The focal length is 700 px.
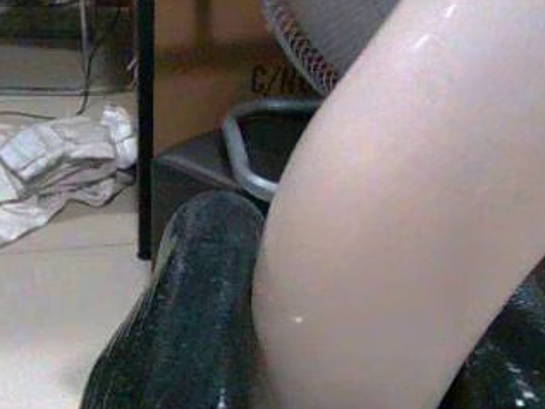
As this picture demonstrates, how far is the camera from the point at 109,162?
46.37 inches

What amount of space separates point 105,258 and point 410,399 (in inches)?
42.80

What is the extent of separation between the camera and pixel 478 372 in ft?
0.204

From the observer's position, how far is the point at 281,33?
67.0 centimetres

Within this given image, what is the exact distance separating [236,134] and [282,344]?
2.578 feet

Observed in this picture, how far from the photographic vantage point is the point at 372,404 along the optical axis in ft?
0.200

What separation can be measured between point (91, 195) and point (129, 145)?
0.109 meters

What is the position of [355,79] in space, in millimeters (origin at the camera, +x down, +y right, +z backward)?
(-11, 8, -64)

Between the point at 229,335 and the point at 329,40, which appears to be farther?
the point at 329,40

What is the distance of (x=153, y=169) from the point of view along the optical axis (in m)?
0.846

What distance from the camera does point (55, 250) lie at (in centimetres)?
111.7

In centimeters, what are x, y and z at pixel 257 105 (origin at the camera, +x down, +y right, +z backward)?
(-12.9, -2.0, -90.4)

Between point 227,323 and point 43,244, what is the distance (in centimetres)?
112.4

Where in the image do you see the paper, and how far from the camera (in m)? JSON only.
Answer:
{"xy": [47, 167], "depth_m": 1.147}

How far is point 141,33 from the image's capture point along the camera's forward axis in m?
0.924

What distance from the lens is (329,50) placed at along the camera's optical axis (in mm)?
685

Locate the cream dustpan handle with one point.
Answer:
[492,115]
